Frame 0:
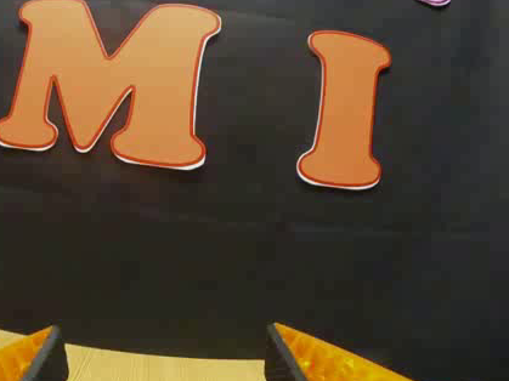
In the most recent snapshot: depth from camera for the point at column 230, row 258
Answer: Approx. 22.5 inches
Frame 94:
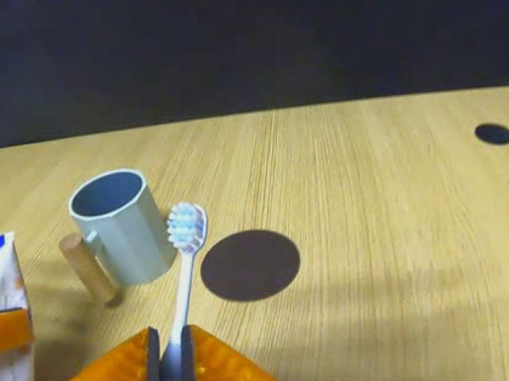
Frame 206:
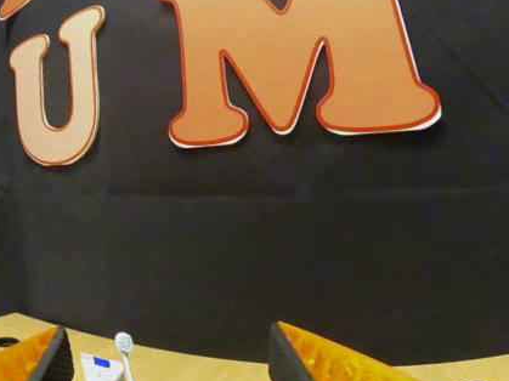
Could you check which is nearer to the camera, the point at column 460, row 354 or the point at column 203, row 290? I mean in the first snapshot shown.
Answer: The point at column 203, row 290
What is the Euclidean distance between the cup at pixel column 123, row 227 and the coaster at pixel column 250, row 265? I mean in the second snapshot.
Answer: Approx. 4.7 inches
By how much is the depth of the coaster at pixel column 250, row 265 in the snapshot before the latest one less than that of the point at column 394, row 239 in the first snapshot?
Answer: 10.2 inches
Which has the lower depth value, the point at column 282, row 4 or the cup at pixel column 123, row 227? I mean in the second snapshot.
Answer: The cup at pixel column 123, row 227
